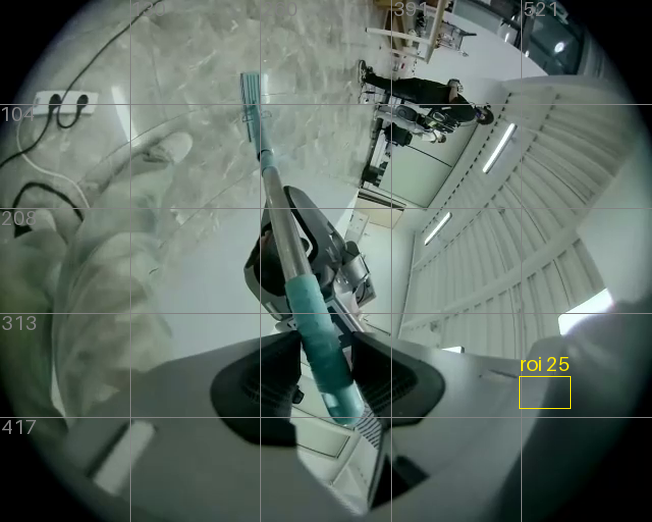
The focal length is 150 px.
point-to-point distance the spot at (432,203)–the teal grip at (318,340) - 579.8 centimeters
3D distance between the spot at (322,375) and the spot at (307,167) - 156.5 centimeters
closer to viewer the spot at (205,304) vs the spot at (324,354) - the spot at (324,354)
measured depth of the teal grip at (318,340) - 8.7 centimeters
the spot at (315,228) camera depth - 17.1 centimeters
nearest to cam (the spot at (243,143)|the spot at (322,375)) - the spot at (322,375)
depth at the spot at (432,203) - 432.5 centimeters
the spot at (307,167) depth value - 131.6 centimeters
